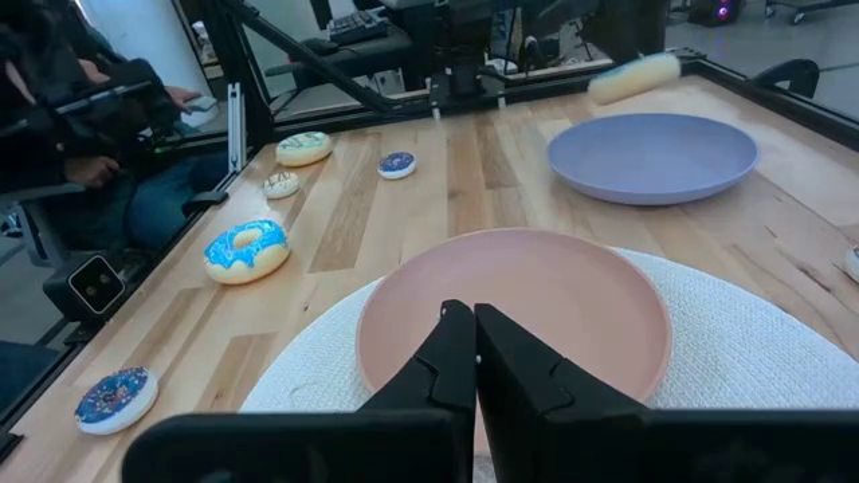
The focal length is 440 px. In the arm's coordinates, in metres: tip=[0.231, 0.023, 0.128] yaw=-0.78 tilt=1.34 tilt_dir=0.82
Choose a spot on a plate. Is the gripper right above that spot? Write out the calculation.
Plate: pixel (634, 158)
Going straight down, the gripper lands: below the image
Error right in the image: about 0.201 m
Error up in the image: about 0.367 m
Image right, in the arm's axes = (cos(yaw), sin(yaw)) = (cos(-0.78), sin(-0.78)) = (0.711, -0.703)
Image up, in the arm's axes = (-sin(yaw), cos(yaw)) = (0.703, 0.711)
Move = error right * image right + error up * image up = 0.201 * (0.711, -0.703) + 0.367 * (0.703, 0.711) = (0.401, 0.120) m
New position = tip + move = (0.231, 0.023) + (0.401, 0.120) = (0.632, 0.143) m
Length of the move = sqrt(0.401^2 + 0.120^2) = 0.419 m
Lined up (within 0.02 m)? 0.419 >= 0.02, so no
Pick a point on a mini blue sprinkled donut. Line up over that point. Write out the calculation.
Mini blue sprinkled donut: pixel (248, 250)
Going straight down, the gripper lands: below the image
Error right in the image: about -0.196 m
Error up in the image: about 0.255 m
Image right, in the arm's axes = (cos(yaw), sin(yaw)) = (cos(-0.78), sin(-0.78)) = (0.711, -0.703)
Image up, in the arm's axes = (-sin(yaw), cos(yaw)) = (0.703, 0.711)
Move = error right * image right + error up * image up = -0.196 * (0.711, -0.703) + 0.255 * (0.703, 0.711) = (0.040, 0.319) m
New position = tip + move = (0.231, 0.023) + (0.040, 0.319) = (0.271, 0.342) m
Length of the move = sqrt(0.040^2 + 0.319^2) = 0.321 m
Lined up before moving (within 0.02 m)? 0.321 >= 0.02, so no
